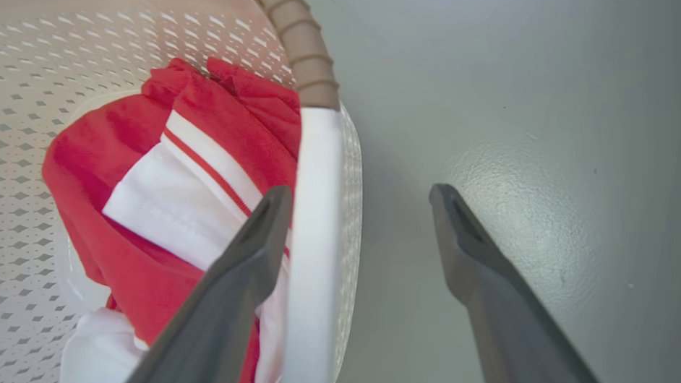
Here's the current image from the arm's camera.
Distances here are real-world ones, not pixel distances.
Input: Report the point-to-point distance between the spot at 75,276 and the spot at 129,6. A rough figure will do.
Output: 8 inches.
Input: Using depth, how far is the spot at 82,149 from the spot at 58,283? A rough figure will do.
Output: 5 inches.
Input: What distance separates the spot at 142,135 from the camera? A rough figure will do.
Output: 7 inches.
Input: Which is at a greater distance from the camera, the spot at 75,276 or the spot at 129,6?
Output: The spot at 75,276.
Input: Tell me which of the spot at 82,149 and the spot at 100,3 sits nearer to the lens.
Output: The spot at 100,3.
